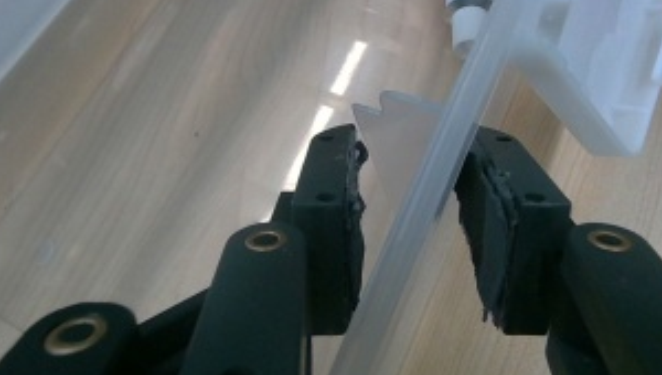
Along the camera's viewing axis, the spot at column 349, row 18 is 8.3in out.
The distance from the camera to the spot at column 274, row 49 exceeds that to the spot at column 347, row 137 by 4.1in.
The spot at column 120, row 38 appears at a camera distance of 9.2in.
